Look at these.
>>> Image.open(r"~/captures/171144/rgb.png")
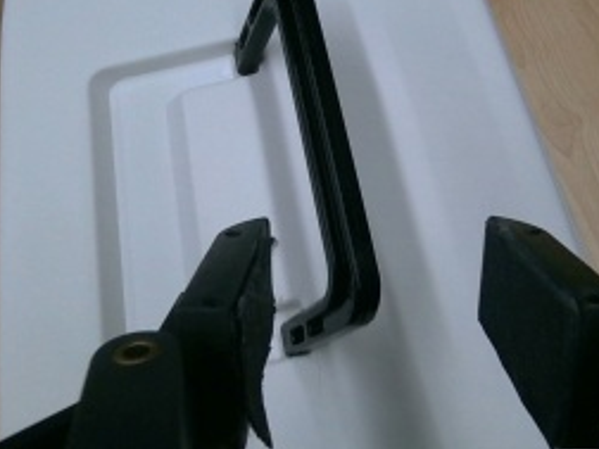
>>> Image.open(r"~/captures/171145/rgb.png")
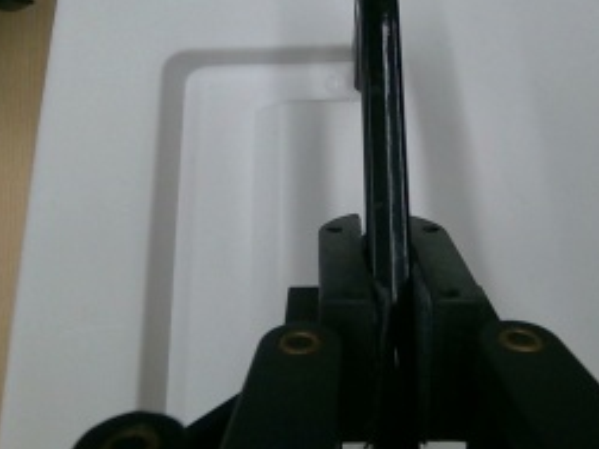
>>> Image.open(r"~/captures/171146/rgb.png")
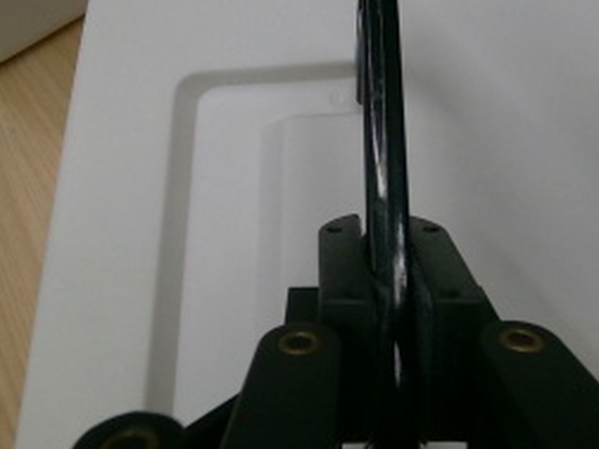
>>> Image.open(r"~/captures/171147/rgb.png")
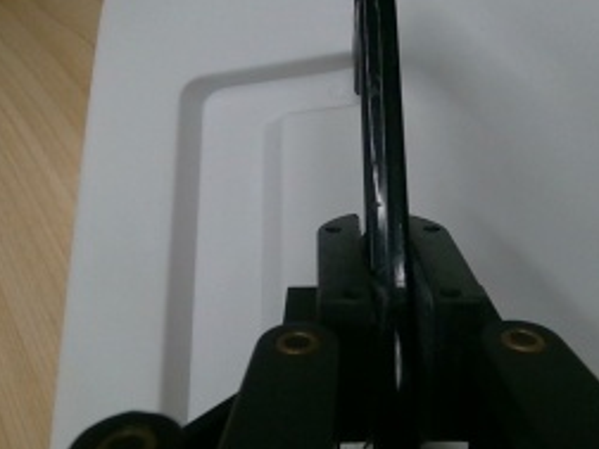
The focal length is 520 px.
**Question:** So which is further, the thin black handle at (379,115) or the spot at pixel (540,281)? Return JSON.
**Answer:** {"value": "spot at pixel (540,281)"}

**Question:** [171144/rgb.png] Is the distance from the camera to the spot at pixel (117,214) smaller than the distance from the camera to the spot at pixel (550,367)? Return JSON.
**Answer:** {"value": false}

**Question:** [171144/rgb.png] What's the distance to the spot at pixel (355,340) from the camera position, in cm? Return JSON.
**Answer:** {"value_cm": 14.7}

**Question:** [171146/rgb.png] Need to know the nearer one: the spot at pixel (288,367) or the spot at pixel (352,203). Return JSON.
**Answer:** {"value": "spot at pixel (288,367)"}

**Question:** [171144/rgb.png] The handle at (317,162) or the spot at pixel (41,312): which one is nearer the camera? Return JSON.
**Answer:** {"value": "handle at (317,162)"}

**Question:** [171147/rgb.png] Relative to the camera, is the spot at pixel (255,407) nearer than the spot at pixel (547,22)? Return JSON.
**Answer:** {"value": true}

